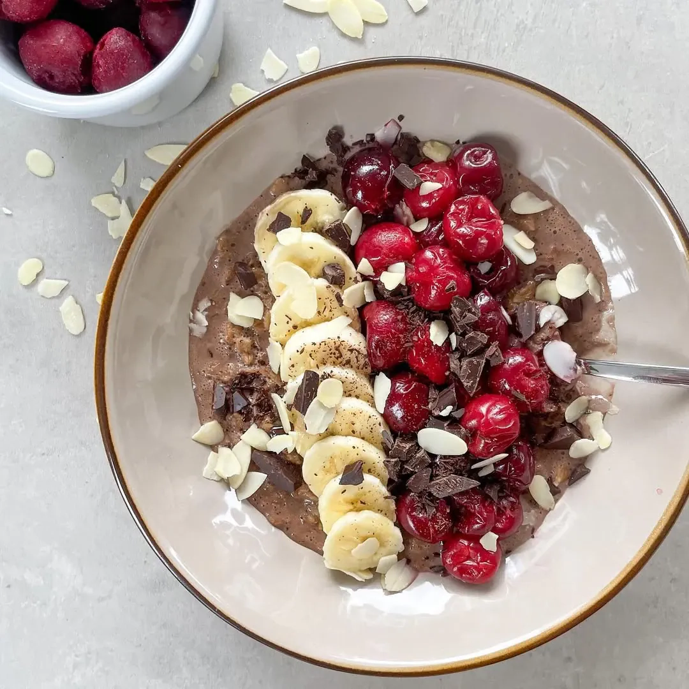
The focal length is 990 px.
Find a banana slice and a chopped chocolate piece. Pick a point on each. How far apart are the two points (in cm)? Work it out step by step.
Banana slice: pixel (346, 425), depth ~ 32.2 cm
Chopped chocolate piece: pixel (451, 485), depth ~ 32.0 cm
Gap across the image ~ 3.9 cm
Depth gap = 32.2 - 32.0 = 0.2 cm
Total distance = sqrt(gap across the image**2 + depth gap**2) = sqrt(3.9**2 + 0.2**2) = 3.9 cm
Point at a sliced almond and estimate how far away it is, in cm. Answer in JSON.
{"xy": [441, 441], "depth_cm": 32.1}
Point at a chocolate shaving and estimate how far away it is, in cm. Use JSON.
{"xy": [278, 470], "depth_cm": 33.1}
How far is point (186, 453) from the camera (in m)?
0.340
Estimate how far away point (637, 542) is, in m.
0.324
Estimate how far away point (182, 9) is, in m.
0.312
